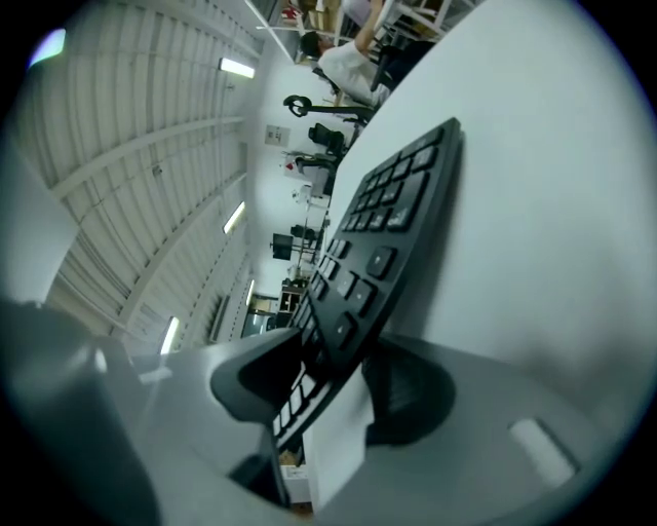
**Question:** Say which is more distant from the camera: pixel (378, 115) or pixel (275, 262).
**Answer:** pixel (275, 262)

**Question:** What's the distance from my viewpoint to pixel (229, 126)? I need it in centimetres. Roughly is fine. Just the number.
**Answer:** 239

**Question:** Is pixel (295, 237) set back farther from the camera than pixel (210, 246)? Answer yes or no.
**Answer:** Yes

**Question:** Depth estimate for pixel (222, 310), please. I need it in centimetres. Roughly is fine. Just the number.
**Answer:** 360

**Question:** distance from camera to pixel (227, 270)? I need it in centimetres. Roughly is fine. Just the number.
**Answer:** 417

